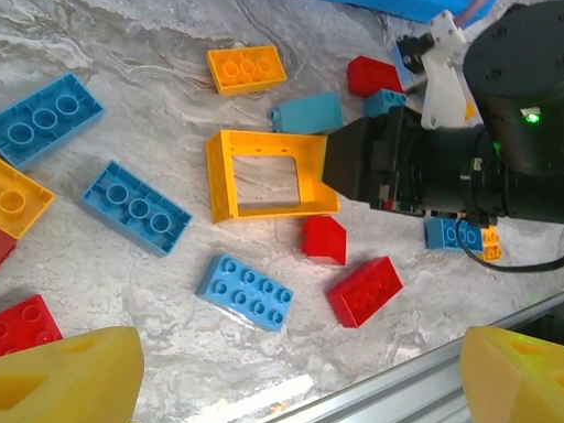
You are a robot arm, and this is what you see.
- If the image were rotated by two quarter turns, would the small red brick at [18, 325] sit on the right or left?
- right
- If a plate must go to the left of both the small red brick at [18, 325] and the studded blue brick at [247, 292] in the image, which one must it go beside, the studded blue brick at [247, 292] or the small red brick at [18, 325]?
- the small red brick
- Suppose the flat red brick at [365, 292] is to be moved into the studded blue brick at [247, 292]'s column of the photo. Is the needed shift toward the right?
- no
- Advising a photographer using on-camera flash on two matching objects: which risks being overexposed, the small red brick at [18, 325] or the red wedge?
- the small red brick
